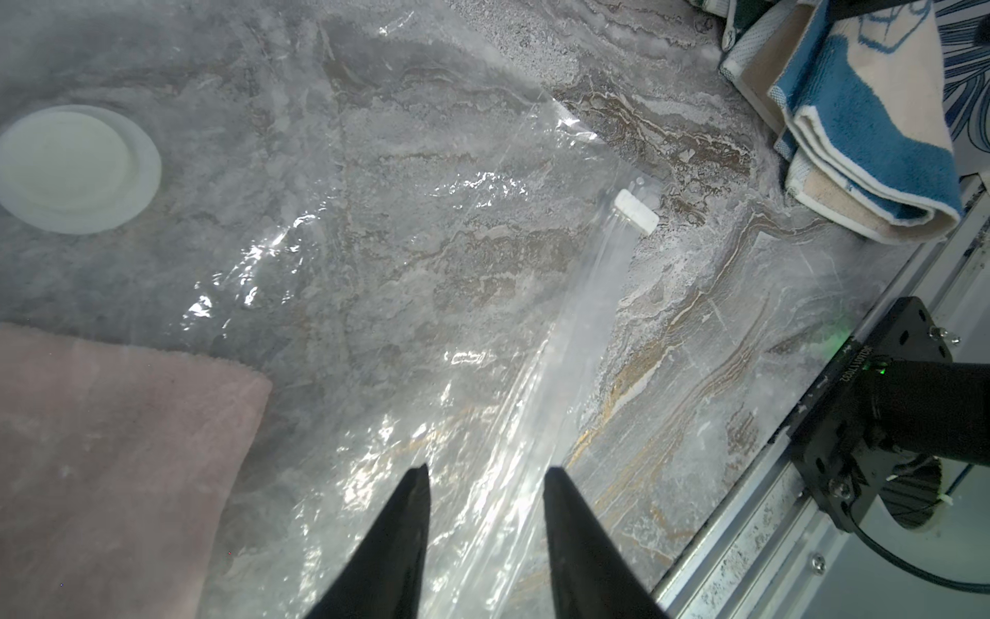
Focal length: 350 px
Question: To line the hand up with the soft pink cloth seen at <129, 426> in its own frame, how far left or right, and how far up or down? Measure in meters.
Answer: 0.153 m left, 0.025 m down

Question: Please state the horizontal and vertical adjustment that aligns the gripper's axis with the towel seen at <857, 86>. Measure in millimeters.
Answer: 264 mm right, 101 mm up

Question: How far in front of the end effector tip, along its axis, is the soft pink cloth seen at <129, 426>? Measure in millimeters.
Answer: about 46 mm

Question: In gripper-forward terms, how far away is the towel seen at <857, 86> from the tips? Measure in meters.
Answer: about 0.220 m

